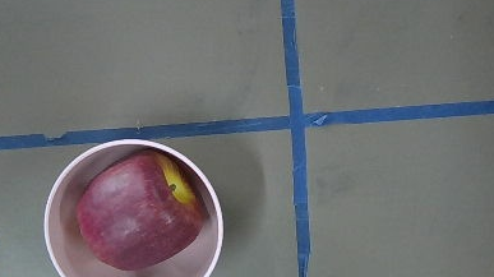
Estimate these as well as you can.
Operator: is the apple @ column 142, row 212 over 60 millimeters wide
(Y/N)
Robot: Y.
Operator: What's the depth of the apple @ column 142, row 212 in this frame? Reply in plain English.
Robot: Around 385 millimeters.
